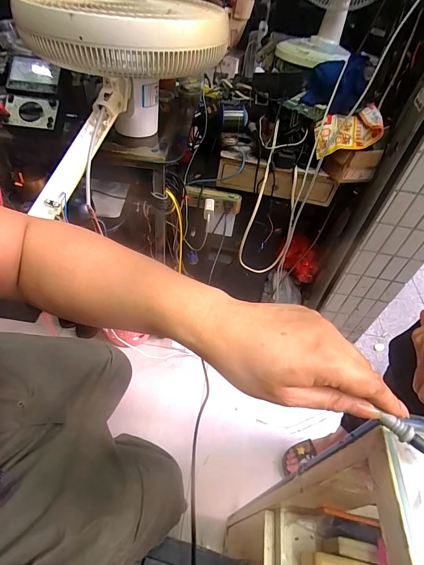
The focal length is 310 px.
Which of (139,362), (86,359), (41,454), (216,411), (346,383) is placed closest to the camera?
(346,383)

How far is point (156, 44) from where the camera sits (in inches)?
19.75

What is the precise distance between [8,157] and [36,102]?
18.0cm

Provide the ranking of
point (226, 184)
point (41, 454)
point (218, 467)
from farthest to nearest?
point (218, 467), point (226, 184), point (41, 454)

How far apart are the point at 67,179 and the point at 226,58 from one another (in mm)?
2299

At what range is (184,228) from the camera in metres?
0.981

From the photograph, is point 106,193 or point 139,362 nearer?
point 106,193

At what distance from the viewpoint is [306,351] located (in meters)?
0.213

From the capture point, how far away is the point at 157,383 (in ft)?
3.906

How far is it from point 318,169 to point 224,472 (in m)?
0.979

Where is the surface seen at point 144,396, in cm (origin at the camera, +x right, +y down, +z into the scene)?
(-25.6, 43.1, 115.8)

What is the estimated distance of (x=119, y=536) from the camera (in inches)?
15.29

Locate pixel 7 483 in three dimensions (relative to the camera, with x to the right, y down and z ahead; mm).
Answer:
(-268, 264, 400)

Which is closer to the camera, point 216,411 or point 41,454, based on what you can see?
point 41,454

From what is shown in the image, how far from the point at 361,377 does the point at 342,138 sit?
74.3cm

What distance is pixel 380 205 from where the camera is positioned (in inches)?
33.61

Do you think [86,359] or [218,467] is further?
[218,467]

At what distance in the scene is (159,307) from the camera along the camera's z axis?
25.4 centimetres

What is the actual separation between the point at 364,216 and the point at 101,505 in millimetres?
922

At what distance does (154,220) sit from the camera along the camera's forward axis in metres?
0.855

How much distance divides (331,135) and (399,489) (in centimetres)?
80.2

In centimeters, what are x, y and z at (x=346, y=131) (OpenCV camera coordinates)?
(34.5, -38.9, 78.4)

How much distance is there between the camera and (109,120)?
0.633 metres
